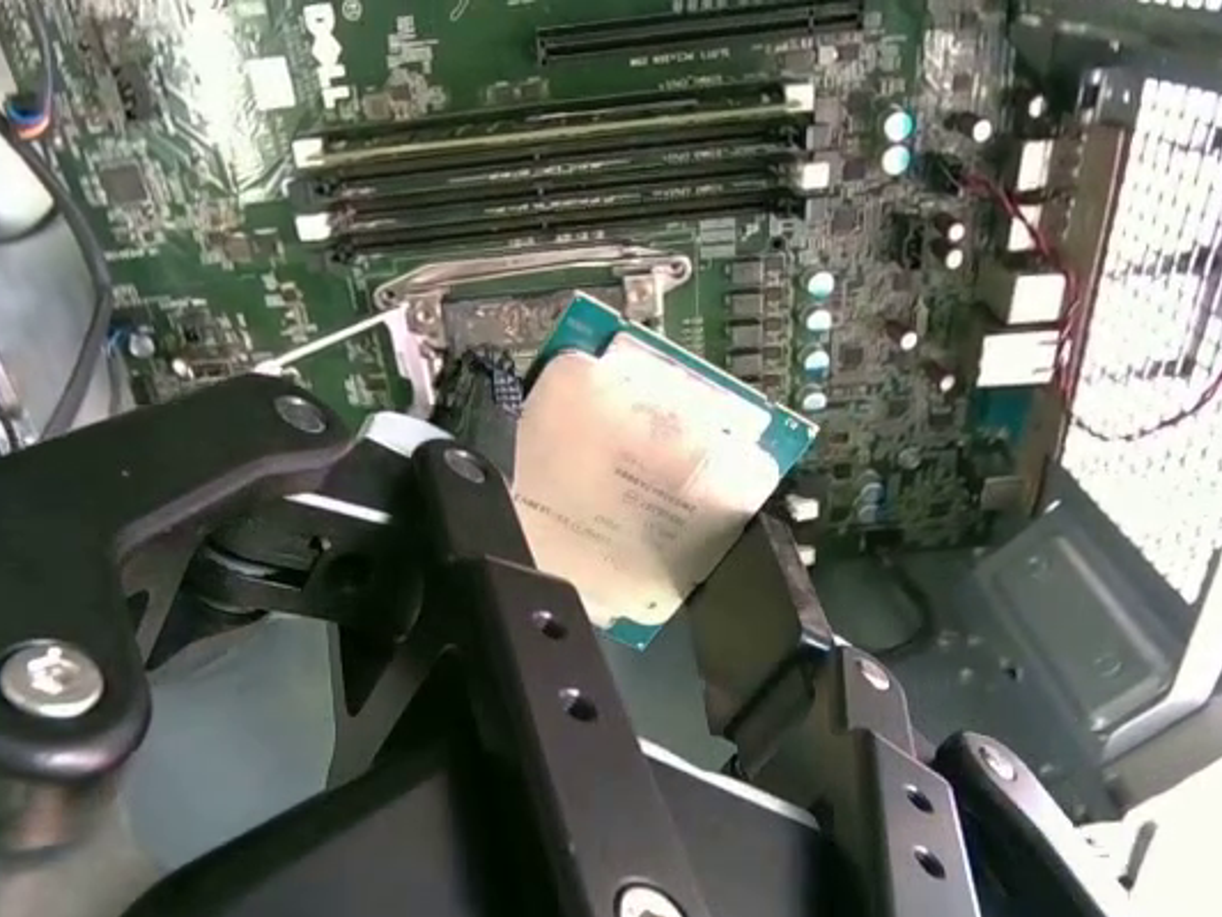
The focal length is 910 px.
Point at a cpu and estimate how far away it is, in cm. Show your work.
Location: (646, 483)
Opposite edges: (519, 417), (733, 541)
Apparent size = sqrt((733 - 519)**2 + (541 - 417)**2) = 247 px
True size ~ 4.3 cm
Distance = focal length * true size / apparent size = 910 * 4.3 / 247 = 15.8 cm
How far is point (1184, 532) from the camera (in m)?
0.226
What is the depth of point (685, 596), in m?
0.165
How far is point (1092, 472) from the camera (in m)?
0.269
